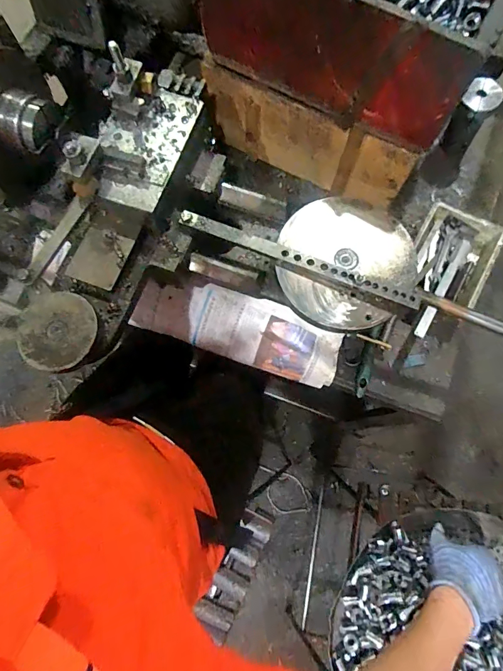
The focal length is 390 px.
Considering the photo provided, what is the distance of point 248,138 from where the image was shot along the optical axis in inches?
27.00

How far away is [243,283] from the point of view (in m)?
0.558

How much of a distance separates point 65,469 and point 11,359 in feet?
4.402

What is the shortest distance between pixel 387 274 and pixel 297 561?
1.026 meters

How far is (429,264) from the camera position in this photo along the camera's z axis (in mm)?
656

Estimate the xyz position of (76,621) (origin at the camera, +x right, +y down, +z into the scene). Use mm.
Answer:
(-85, 139, 192)

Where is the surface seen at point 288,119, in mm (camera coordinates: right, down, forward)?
(58, -341, 622)

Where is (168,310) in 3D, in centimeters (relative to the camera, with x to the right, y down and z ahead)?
(-13.8, -4.1, 65.5)

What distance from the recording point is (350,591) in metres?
0.611

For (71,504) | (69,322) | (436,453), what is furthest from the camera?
(436,453)

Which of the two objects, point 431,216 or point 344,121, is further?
point 431,216

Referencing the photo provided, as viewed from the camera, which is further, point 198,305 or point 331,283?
point 198,305

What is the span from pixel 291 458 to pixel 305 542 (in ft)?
0.832

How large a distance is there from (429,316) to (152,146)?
46.2 centimetres

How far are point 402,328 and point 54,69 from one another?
0.753 meters

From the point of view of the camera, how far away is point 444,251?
667 millimetres

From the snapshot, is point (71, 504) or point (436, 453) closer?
point (71, 504)

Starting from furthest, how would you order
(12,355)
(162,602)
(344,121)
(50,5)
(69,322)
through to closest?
(12,355), (50,5), (344,121), (69,322), (162,602)

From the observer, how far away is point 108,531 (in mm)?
266

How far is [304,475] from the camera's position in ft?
4.240

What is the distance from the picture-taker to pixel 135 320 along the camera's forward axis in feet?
2.217

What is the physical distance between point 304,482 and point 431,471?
0.396 metres

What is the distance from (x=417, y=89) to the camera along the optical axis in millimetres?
474
